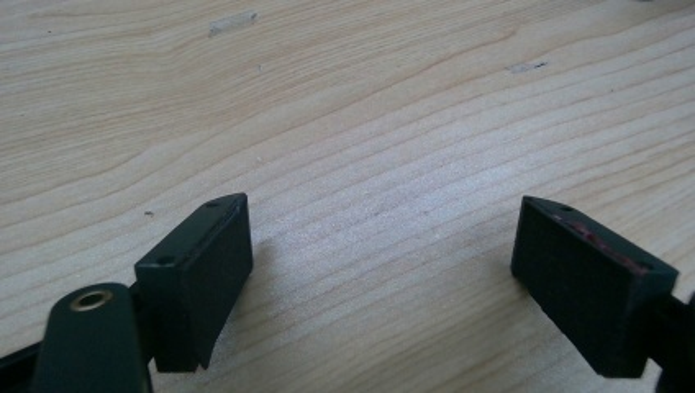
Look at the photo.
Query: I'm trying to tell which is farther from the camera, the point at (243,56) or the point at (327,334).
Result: The point at (243,56) sits farther back.
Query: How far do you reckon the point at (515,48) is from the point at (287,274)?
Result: 13 cm or so.
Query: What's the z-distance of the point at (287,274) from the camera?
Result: Depth: 10 cm.
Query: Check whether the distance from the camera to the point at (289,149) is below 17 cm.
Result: Yes.
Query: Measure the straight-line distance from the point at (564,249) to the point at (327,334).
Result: Roughly 6 cm in a straight line.
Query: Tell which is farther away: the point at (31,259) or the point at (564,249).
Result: It's the point at (31,259).
